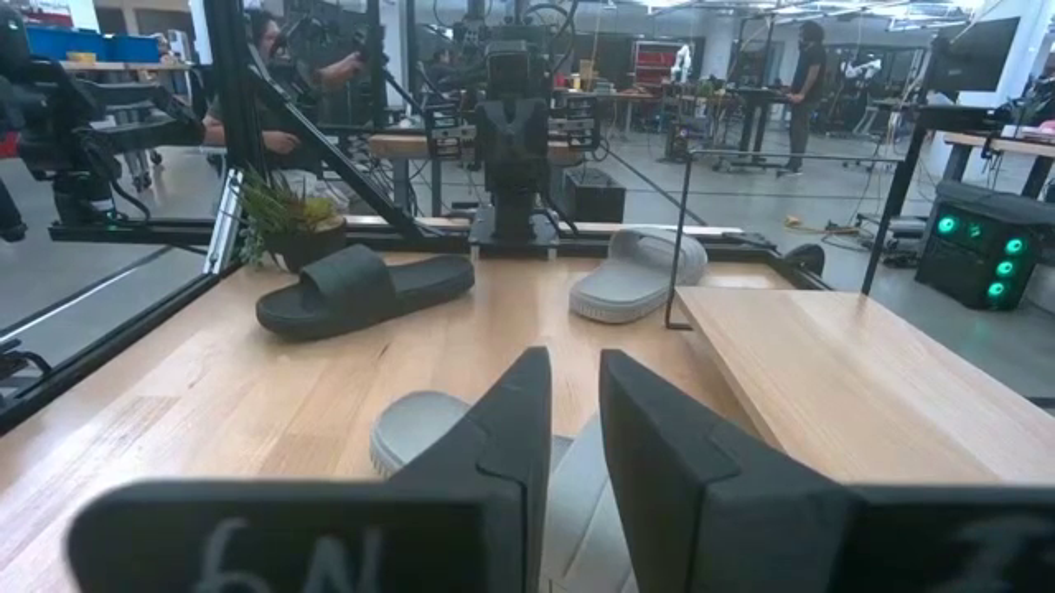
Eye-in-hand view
- the black slide seen at (353, 294), width
Answer in meters. No need to be exact.
- about 0.08m
- Estimate the camera's range to the black slide seen at (353, 294). Answer in meters. No need to be exact.
- about 0.51m
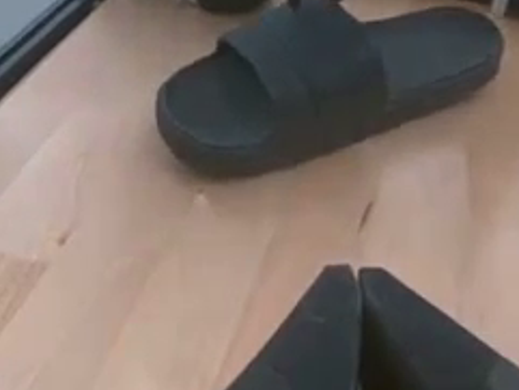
- Estimate the camera's range to the black slide seen at (313, 78). Answer in meters. No need to be exact.
- about 0.37m
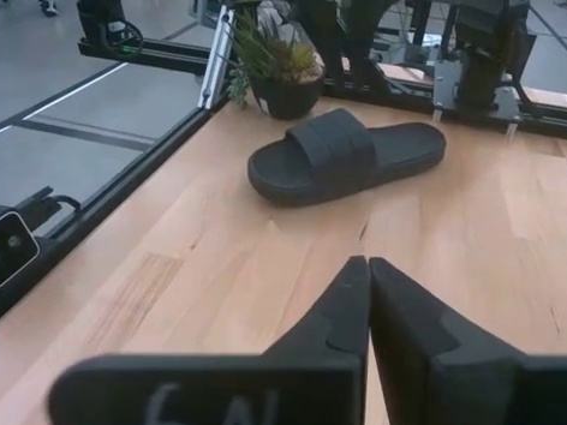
- Estimate the camera's range to the black slide seen at (336, 157). Answer in meters. No need to be exact.
- about 0.37m
